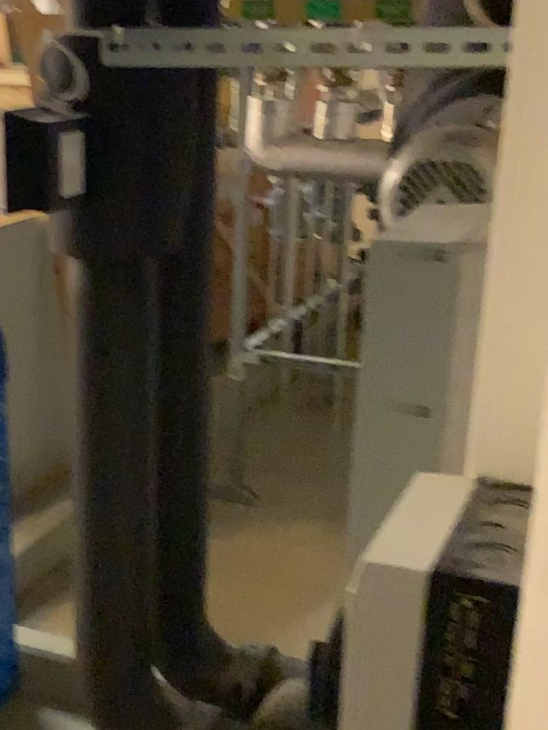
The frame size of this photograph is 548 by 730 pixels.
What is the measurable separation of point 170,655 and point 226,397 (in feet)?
7.31

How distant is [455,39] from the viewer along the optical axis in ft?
5.53

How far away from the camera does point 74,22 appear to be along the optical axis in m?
1.82

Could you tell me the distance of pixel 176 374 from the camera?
233 centimetres

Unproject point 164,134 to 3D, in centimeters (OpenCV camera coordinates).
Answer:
(-18, -39, 202)

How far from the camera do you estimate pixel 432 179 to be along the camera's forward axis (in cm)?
135

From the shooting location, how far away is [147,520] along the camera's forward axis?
2.33 meters

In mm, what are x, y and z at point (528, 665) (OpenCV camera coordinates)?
(130, 155, 614)

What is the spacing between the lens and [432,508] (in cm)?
75

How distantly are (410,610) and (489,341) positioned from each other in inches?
7.5

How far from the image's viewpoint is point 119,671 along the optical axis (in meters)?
2.24

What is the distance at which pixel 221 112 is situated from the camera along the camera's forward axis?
12.2 feet

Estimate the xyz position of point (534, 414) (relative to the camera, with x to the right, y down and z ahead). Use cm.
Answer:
(17, 3, 78)

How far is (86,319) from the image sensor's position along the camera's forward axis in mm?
2003
